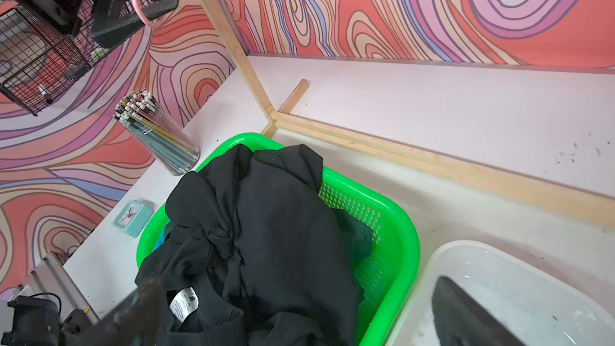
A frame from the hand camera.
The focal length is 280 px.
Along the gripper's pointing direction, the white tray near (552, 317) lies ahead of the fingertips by 4.9 inches.
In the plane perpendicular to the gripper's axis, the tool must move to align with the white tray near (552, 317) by 10.7 inches right and 8.3 inches down.
